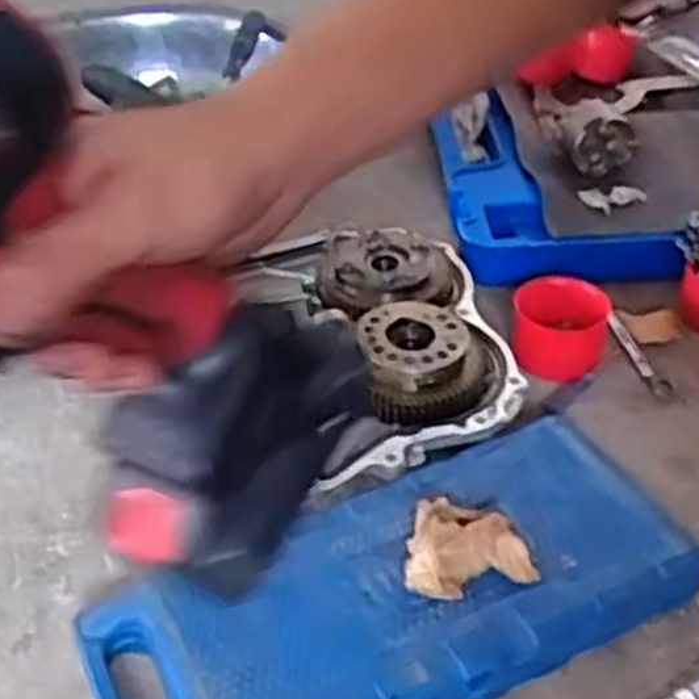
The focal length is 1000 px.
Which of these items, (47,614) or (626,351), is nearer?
(47,614)

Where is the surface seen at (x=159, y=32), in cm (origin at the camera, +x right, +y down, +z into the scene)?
(-20.2, -33.8, 105.3)

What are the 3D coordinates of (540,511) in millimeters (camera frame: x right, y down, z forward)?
(109, 92, 573)

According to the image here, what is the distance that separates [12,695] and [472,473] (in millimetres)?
277

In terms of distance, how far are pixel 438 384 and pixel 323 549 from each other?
14.0 cm

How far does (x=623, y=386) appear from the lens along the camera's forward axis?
0.730 m

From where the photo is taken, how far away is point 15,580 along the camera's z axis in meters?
0.590

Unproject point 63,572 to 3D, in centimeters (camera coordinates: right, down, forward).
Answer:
(-16.7, 13.0, 59.5)

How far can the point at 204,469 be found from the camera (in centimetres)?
35.9

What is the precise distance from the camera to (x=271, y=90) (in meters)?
0.335

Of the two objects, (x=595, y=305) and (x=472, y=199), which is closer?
(x=595, y=305)

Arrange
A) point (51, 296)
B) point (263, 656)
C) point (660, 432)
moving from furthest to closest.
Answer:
1. point (660, 432)
2. point (263, 656)
3. point (51, 296)

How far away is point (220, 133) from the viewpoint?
31.6cm

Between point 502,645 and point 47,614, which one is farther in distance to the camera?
point 47,614

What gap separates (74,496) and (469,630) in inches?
10.64

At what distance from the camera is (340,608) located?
52.4cm

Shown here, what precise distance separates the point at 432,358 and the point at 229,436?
0.291 m

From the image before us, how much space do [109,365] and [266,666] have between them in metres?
0.220

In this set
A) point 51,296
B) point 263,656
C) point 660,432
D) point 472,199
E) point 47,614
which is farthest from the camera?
point 472,199

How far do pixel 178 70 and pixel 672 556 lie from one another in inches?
29.45

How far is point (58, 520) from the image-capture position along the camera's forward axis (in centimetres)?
62.3

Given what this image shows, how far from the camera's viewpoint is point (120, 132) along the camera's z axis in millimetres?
317

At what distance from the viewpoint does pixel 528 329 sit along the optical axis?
727 mm
